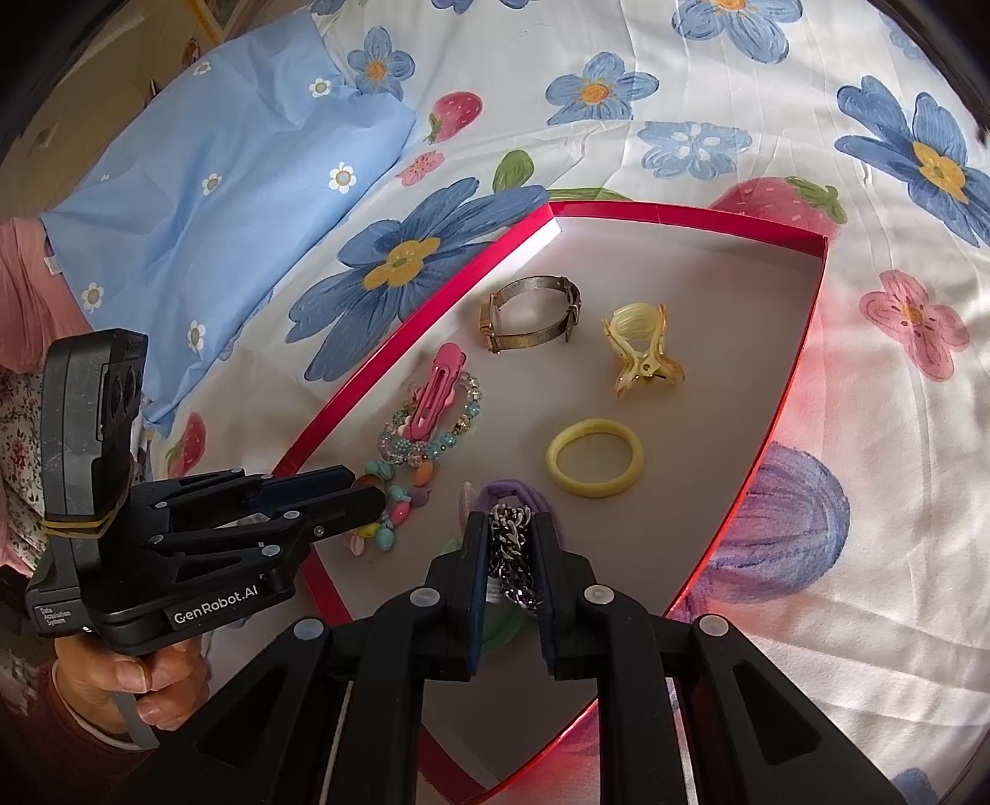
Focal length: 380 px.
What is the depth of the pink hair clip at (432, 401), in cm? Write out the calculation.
Actual span ≈ 5.6 cm
Endpoints: (414, 440), (458, 347)
Span in the image = sqrt((458 - 414)^2 + (440 - 347)^2) = 103 px
Distance from the camera = focal length * actual span / span in the image = 380 * 5.6 / 103 = 20.7 cm
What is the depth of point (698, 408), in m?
0.141
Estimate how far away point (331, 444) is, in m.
0.223
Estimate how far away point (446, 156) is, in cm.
42.7
